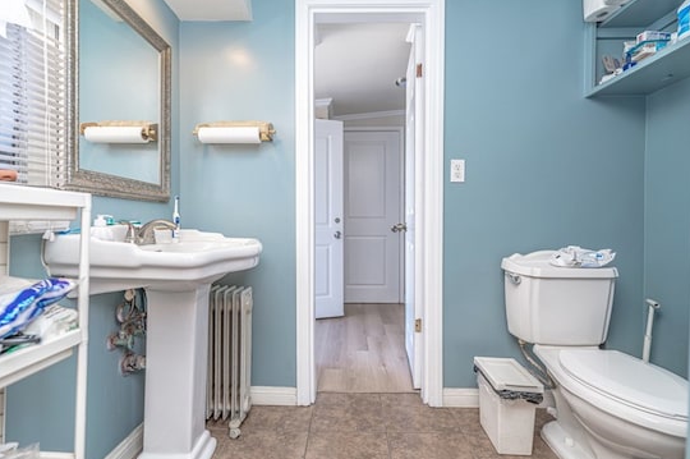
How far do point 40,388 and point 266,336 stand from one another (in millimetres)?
922

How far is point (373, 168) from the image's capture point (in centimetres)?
404

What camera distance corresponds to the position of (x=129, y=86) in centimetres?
138

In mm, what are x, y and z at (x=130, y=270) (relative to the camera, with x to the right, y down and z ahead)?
(-592, 113, 962)

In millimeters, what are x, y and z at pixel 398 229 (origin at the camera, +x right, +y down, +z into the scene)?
(596, 0, 3880)

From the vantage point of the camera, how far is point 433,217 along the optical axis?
5.68 feet

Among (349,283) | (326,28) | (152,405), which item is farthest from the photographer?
(349,283)

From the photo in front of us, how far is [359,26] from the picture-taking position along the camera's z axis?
227 centimetres

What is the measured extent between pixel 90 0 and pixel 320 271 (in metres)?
2.54

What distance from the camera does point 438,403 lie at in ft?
5.70

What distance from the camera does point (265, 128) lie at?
5.41ft

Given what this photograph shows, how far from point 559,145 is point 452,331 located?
106 cm

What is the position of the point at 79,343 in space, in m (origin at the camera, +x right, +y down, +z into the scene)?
(-0.59, 0.25, 0.77)

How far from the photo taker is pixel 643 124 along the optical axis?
1.68 m

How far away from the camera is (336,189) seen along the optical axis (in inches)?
132

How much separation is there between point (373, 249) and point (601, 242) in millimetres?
2538

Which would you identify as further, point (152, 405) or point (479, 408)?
point (479, 408)

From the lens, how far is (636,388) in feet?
3.59

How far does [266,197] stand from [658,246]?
1889mm

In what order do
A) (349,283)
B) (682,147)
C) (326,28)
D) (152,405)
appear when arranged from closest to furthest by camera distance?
(152,405) → (682,147) → (326,28) → (349,283)

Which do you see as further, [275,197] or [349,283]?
[349,283]

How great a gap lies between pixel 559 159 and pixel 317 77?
7.01ft
